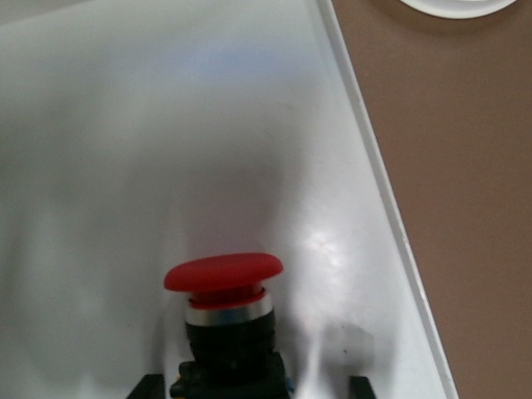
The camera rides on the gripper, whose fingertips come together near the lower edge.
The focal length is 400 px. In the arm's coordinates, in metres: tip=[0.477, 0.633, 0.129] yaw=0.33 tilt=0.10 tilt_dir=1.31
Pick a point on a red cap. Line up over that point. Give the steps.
Red cap: at (224, 274)
Spot straight below the gripper: (260, 393)
Error right in the picture: about -0.010 m
Error up in the picture: about 0.053 m
Picture right, in the arm's axes = (cos(yaw), sin(yaw)) = (cos(0.33), sin(0.33)) = (0.946, 0.324)
Picture up, in the arm's axes = (-sin(yaw), cos(yaw)) = (-0.324, 0.946)
Move = error right * picture right + error up * picture up = -0.010 * (0.946, 0.324) + 0.053 * (-0.324, 0.946) = (-0.027, 0.047) m
Goal = tip + move = (0.477, 0.633) + (-0.027, 0.047) = (0.450, 0.680) m
Distance to move = sqrt((-0.027)^2 + 0.047^2) = 0.054 m
Already lined up (within 0.02 m)? 0.054 >= 0.02, so no
